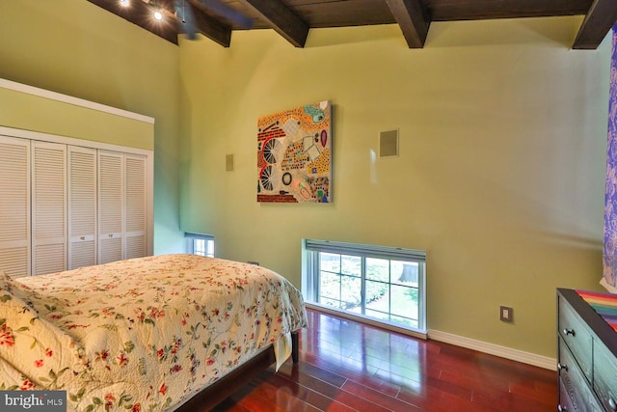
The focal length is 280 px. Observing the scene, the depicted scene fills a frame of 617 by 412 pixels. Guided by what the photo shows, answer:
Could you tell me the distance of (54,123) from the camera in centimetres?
264

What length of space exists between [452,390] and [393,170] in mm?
1653

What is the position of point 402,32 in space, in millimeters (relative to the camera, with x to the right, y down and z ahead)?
(763, -1408, 2264)

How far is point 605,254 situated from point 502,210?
59 cm

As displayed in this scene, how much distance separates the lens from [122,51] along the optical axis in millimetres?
3543

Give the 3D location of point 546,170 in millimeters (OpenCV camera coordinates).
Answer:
(1665, -250, 1954)

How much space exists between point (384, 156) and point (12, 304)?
96.9 inches

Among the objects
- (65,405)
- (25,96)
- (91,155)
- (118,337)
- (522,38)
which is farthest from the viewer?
(91,155)

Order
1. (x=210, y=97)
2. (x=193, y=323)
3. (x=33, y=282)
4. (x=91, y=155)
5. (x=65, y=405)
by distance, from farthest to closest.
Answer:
(x=210, y=97) > (x=91, y=155) > (x=33, y=282) > (x=193, y=323) > (x=65, y=405)

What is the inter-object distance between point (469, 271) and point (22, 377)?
2.57 m

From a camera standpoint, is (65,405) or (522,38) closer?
(65,405)

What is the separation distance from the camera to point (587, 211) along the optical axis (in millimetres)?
1832

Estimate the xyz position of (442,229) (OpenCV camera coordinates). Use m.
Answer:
(1.11, 0.19, 2.30)

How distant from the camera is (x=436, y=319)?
2.37 metres

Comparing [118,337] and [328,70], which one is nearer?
[118,337]

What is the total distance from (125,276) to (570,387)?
2.37m

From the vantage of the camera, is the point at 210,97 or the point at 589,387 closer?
the point at 589,387

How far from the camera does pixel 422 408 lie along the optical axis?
5.24ft

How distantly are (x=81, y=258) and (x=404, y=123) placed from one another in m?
3.44

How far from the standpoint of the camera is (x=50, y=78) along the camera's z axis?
2.99 metres

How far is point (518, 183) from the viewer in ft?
6.68

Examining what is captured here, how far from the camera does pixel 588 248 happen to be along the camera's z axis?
1.85 metres

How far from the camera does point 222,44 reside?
3.53m
